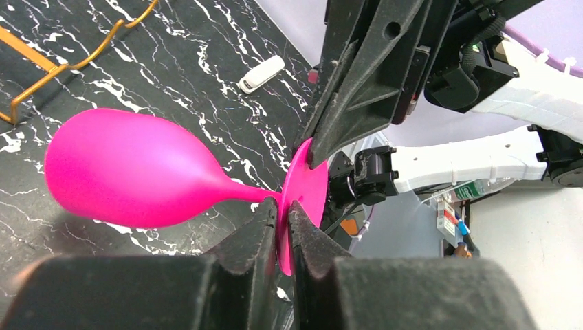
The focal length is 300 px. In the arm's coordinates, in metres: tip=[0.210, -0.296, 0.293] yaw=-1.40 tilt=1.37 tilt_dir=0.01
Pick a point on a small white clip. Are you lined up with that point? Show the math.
Small white clip: pixel (543, 56)
Going straight down, the gripper lands at: (135, 261)
Offset right in the picture ≈ 0.240 m
Offset up in the picture ≈ 0.174 m
Picture right, in the arm's axes = (cos(yaw), sin(yaw)) = (cos(-1.40), sin(-1.40)) = (0.170, -0.985)
Picture up, in the arm's axes = (-sin(yaw), cos(yaw)) = (0.985, 0.170)
Move = offset right × picture right + offset up × picture up = 0.240 × (0.170, -0.985) + 0.174 × (0.985, 0.170) = (0.212, -0.207) m
Target = tip + move = (0.210, -0.296) + (0.212, -0.207) = (0.422, -0.503) m
Distance to move = √(0.212² + (-0.207)²) = 0.296 m
Lined up (within 0.02 m)? 0.296 ≥ 0.02, so no
